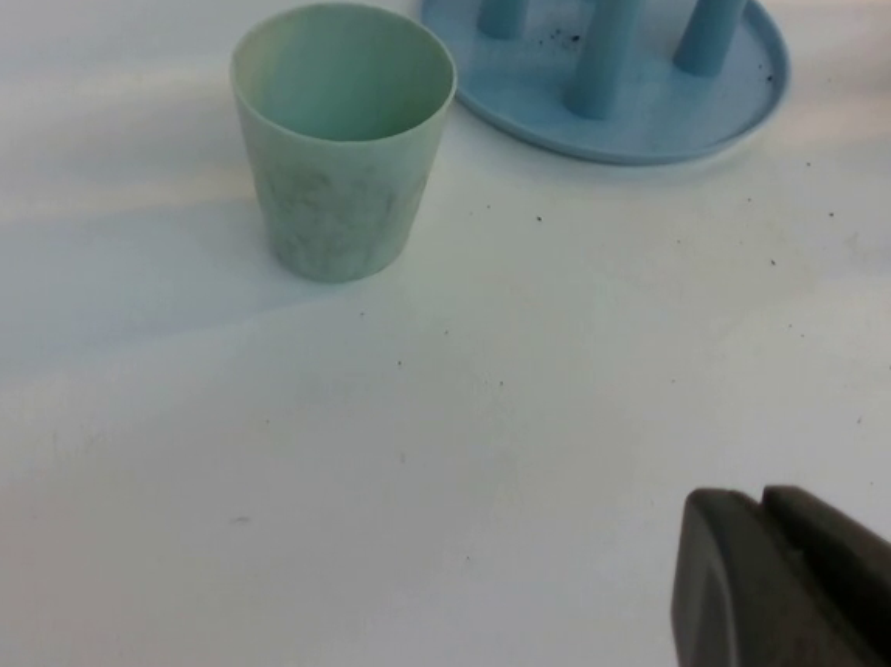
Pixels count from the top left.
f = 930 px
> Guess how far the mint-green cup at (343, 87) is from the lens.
about 378 millimeters
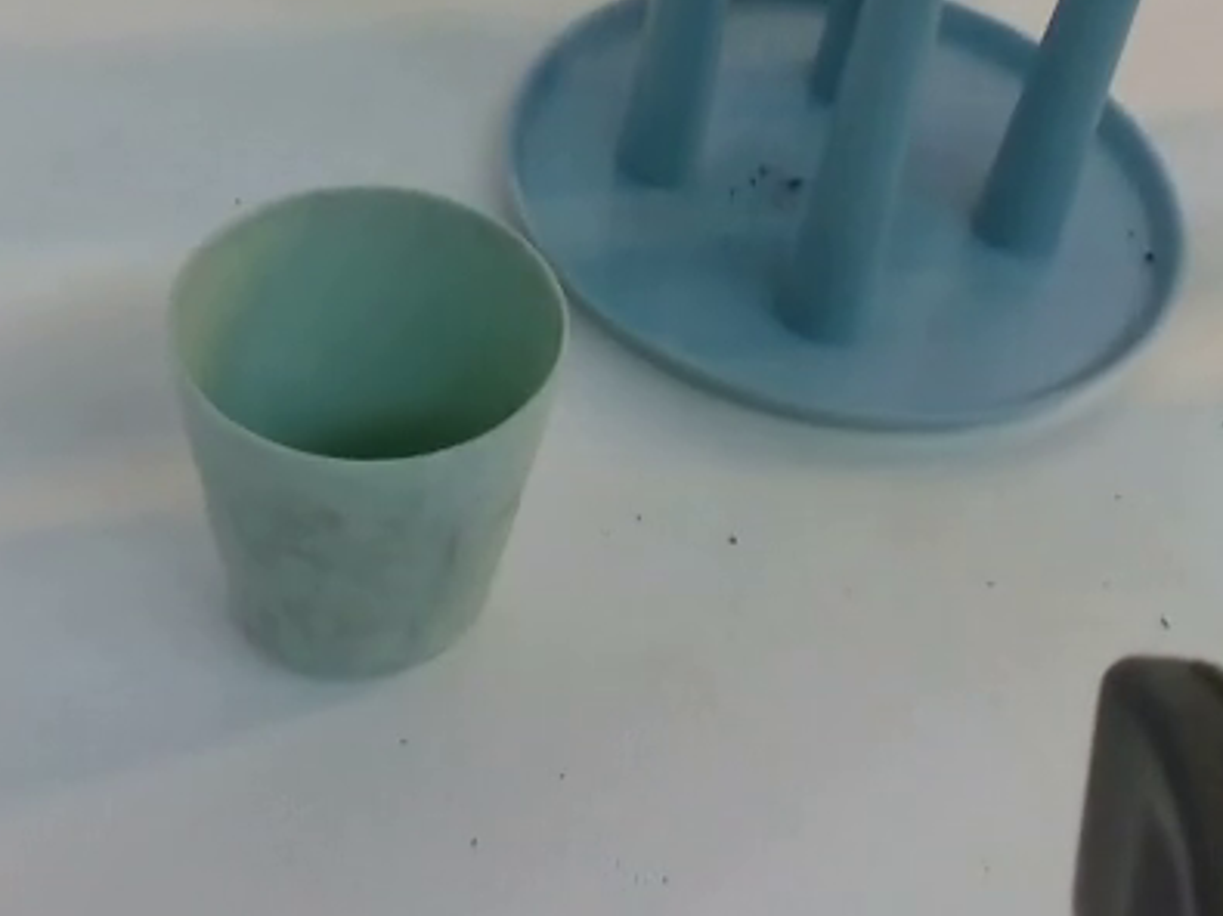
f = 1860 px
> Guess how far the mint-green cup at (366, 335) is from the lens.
about 415 millimeters
